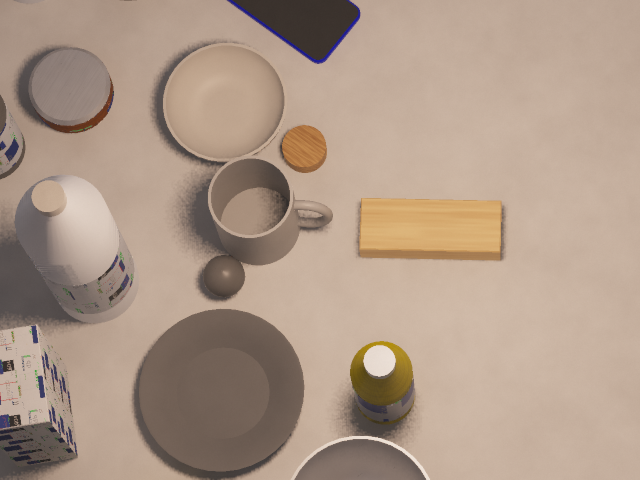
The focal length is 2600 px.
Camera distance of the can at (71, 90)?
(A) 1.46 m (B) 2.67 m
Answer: (B)
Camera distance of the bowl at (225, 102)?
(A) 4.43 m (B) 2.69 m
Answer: (B)
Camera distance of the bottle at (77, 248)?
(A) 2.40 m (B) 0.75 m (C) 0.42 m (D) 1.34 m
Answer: (A)
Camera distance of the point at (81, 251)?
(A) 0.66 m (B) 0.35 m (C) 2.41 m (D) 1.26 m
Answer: (C)
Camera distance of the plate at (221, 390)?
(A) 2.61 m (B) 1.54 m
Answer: (A)
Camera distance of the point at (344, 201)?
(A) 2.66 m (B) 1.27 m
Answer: (A)
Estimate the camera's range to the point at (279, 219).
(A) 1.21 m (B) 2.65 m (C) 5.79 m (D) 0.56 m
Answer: (B)
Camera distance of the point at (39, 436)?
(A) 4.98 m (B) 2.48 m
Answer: (B)
